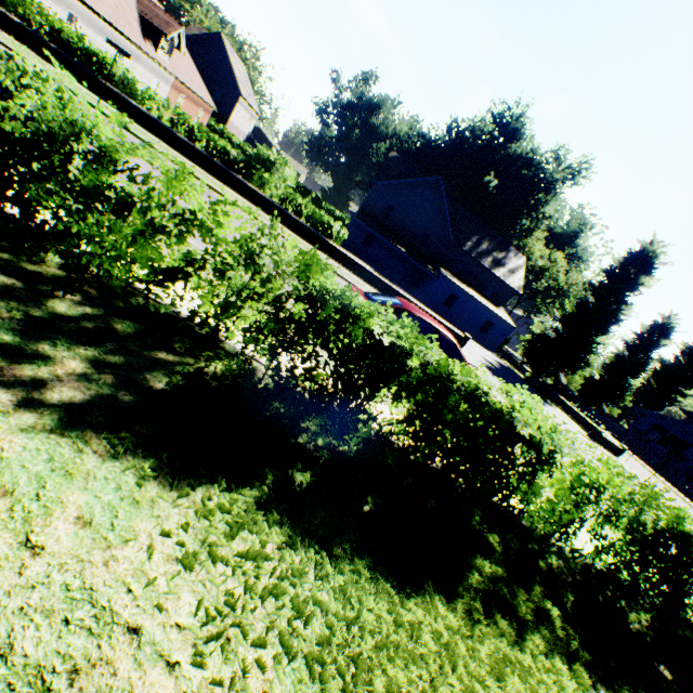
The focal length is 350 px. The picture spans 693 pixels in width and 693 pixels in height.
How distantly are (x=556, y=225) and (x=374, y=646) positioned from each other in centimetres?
7800

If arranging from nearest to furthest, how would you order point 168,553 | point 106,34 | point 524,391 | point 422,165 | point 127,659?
point 127,659
point 168,553
point 524,391
point 106,34
point 422,165

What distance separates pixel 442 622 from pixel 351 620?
3.51ft

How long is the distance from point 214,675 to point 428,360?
3454 millimetres

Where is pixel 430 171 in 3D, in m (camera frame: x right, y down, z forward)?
(11.70, -24.38, 48.31)

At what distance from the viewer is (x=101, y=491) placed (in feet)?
7.76

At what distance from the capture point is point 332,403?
4.04 m

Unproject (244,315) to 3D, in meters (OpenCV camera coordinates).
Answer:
(-1.40, -0.42, 4.73)

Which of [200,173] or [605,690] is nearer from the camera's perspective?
[605,690]

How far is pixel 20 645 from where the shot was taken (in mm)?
1606

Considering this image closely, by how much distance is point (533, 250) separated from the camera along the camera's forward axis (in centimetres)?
4794

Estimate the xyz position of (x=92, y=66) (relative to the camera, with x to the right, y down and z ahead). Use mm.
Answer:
(-12435, -13708, 16969)

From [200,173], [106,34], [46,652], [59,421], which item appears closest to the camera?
[46,652]

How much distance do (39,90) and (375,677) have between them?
5.47m

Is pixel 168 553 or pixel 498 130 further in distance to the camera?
pixel 498 130

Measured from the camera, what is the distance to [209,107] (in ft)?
134

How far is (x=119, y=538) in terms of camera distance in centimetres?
220

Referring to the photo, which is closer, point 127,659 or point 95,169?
point 127,659

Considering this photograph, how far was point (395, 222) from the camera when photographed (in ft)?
124

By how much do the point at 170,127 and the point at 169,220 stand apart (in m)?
18.1

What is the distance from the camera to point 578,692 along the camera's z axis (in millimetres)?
3451

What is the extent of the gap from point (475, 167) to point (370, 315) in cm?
5659

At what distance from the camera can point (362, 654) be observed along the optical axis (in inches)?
97.8
